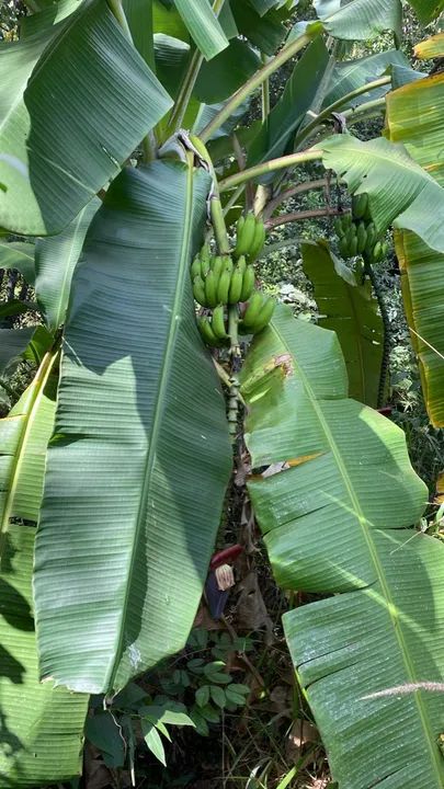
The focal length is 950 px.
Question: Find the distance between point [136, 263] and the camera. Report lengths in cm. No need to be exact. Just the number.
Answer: 270

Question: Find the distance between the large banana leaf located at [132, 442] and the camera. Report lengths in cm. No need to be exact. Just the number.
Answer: 250

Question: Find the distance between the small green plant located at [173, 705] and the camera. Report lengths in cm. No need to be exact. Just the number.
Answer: 283

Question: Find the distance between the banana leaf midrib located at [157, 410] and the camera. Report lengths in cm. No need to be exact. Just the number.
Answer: 254

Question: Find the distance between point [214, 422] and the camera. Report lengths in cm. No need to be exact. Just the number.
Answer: 266

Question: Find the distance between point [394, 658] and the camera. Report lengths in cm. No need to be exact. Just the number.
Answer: 252

